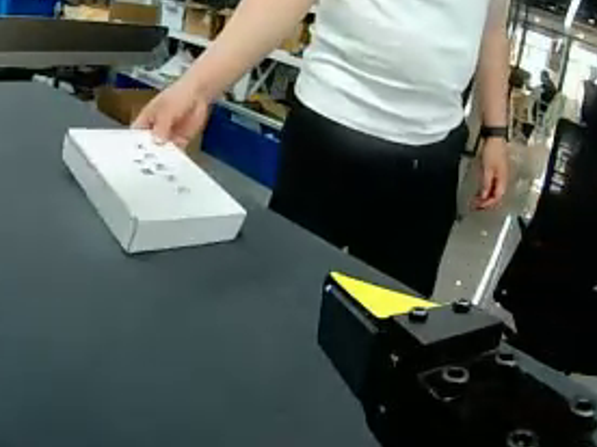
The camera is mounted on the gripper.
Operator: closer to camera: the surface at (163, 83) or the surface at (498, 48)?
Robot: The surface at (498, 48)
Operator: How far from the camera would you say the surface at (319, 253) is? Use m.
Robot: 0.54 m
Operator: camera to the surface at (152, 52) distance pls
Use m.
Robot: 2.46 m
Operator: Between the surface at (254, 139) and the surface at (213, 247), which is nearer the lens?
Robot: The surface at (213, 247)
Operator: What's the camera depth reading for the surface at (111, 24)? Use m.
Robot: 2.01 m
